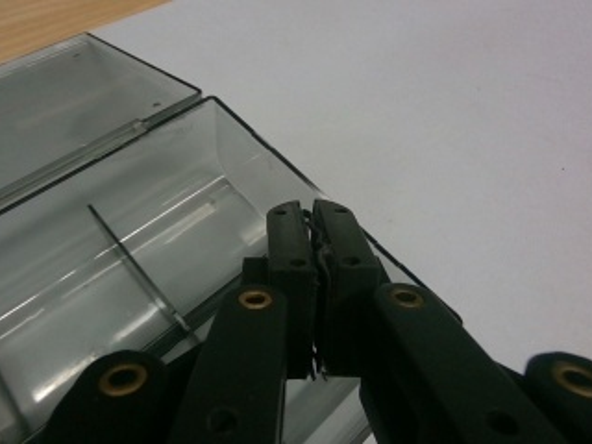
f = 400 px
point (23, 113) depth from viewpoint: 20 cm
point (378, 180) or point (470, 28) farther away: Point (470, 28)
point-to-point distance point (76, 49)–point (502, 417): 26 cm
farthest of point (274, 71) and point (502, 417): Point (274, 71)
